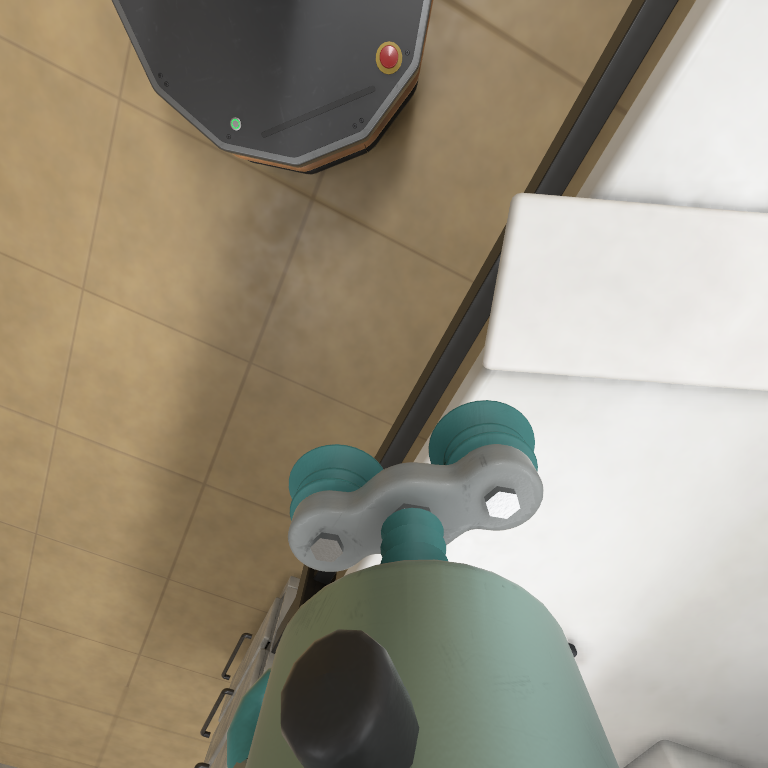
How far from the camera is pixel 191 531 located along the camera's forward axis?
58.72 inches

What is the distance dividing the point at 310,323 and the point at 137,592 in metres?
1.337

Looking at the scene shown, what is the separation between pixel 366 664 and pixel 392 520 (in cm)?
6.2

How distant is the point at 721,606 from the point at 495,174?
3.177 ft

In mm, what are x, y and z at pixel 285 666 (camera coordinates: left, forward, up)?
(14, 58, -40)

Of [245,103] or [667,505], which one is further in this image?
[245,103]

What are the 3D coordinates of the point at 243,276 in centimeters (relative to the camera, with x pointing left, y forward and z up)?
(39.1, 113.2, 29.9)

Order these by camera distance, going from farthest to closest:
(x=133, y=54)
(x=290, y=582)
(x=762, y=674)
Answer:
1. (x=290, y=582)
2. (x=133, y=54)
3. (x=762, y=674)

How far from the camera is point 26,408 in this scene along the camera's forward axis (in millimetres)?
1305

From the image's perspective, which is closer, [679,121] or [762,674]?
[679,121]

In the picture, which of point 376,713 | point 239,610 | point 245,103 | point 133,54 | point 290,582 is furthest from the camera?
point 239,610

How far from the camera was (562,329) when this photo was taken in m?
0.382

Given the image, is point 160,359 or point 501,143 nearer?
point 501,143

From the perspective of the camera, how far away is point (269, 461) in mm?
1368

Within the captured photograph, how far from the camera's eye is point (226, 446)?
134.8cm

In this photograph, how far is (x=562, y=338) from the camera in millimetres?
385

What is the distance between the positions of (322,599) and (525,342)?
1.187 ft

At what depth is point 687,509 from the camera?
1.580 ft

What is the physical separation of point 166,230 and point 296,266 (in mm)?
353

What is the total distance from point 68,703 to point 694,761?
2.510 metres

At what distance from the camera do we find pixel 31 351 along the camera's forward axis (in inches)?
48.39

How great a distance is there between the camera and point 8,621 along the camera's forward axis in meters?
1.697

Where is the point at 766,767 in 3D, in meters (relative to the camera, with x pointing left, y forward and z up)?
(-0.645, 0.686, -0.647)
